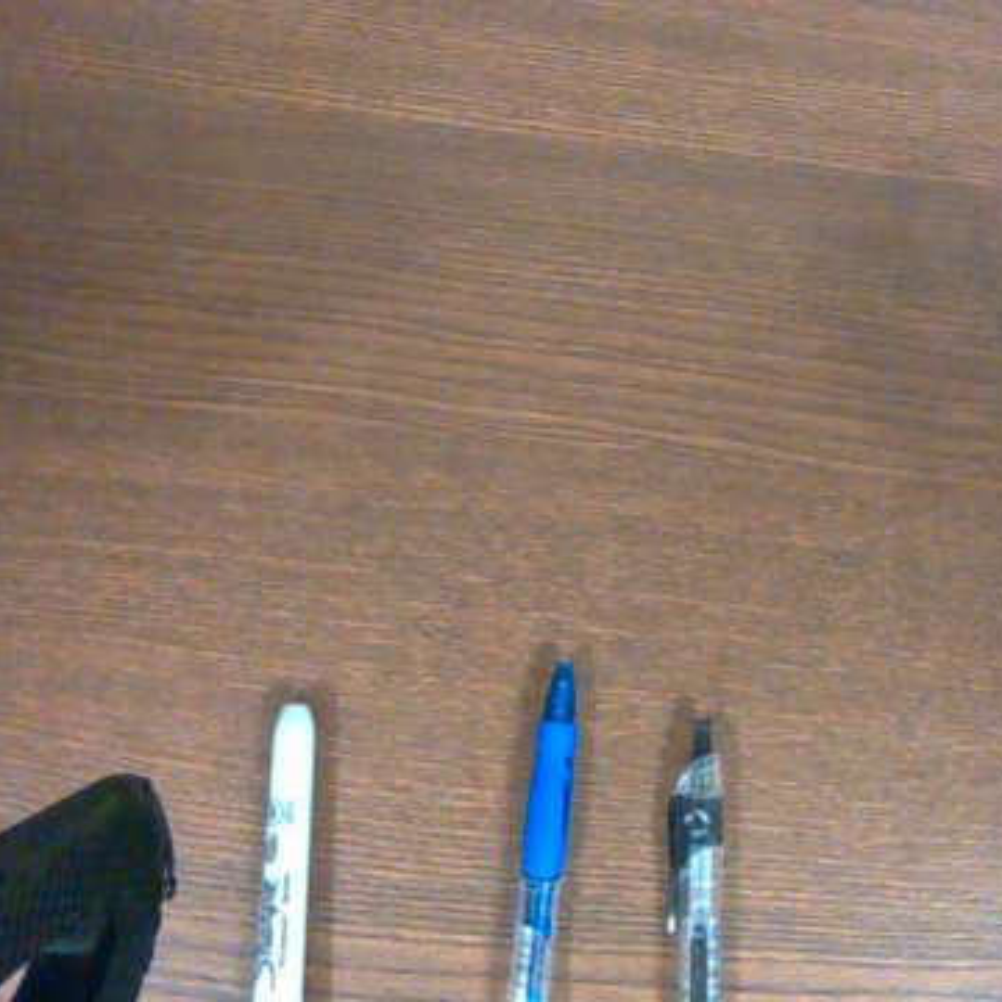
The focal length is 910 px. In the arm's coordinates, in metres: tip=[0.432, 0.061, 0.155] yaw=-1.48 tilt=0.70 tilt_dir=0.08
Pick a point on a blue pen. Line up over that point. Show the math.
Blue pen: pixel (558, 733)
Spot straight below the gripper: (604, 767)
Offset right in the image ≈ -0.013 m
Offset up in the image ≈ 0.009 m
Image right, in the arm's axes = (cos(yaw), sin(yaw)) = (cos(-1.48), sin(-1.48)) = (0.091, -0.996)
Image up, in the arm's axes = (-sin(yaw), cos(yaw)) = (0.996, 0.091)
Move = offset right × image right + offset up × image up = -0.013 × (0.091, -0.996) + 0.009 × (0.996, 0.091) = (0.008, 0.014) m
Goal = tip + move = (0.432, 0.061) + (0.008, 0.014) = (0.440, 0.075) m
Length of the move = √(0.008² + 0.014²) = 0.016 m
Already lined up (within 0.02 m)? 0.016 < 0.02, so yes
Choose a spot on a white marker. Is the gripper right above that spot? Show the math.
White marker: pixel (293, 738)
Spot straight below the gripper: (604, 767)
Offset right in the image ≈ -0.085 m
Offset up in the image ≈ 0.006 m
Image right, in the arm's axes = (cos(yaw), sin(yaw)) = (cos(-1.48), sin(-1.48)) = (0.091, -0.996)
Image up, in the arm's axes = (-sin(yaw), cos(yaw)) = (0.996, 0.091)
Move = offset right × image right + offset up × image up = -0.085 × (0.091, -0.996) + 0.006 × (0.996, 0.091) = (-0.002, 0.085) m
Goal = tip + move = (0.432, 0.061) + (-0.002, 0.085) = (0.430, 0.146) m
Length of the move = √((-0.002)² + 0.085²) = 0.085 m
Lined up (within 0.02 m)? 0.085 ≥ 0.02, so no
